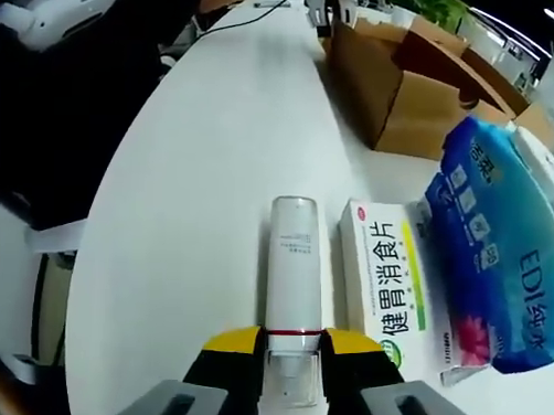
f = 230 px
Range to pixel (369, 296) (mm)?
Close to 114 mm.
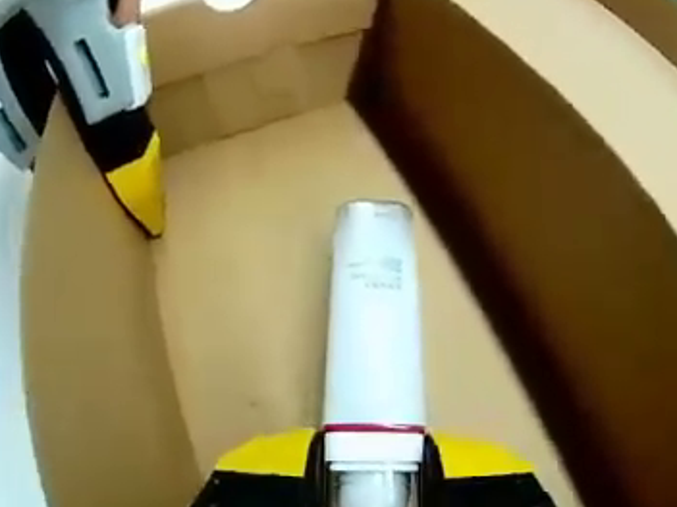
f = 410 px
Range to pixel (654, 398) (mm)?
Close to 95 mm.
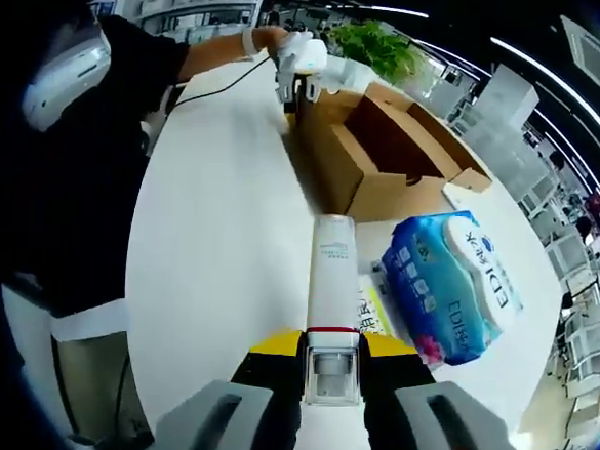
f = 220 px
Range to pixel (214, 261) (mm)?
Close to 223 mm.
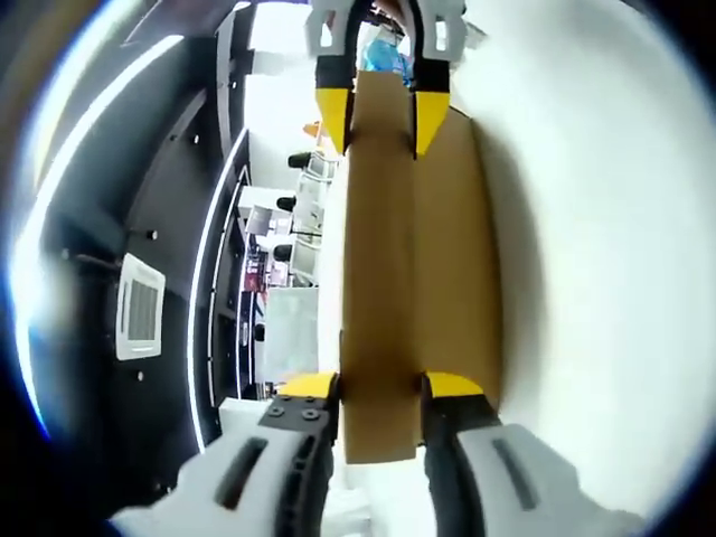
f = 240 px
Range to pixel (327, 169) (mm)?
Close to 3229 mm.
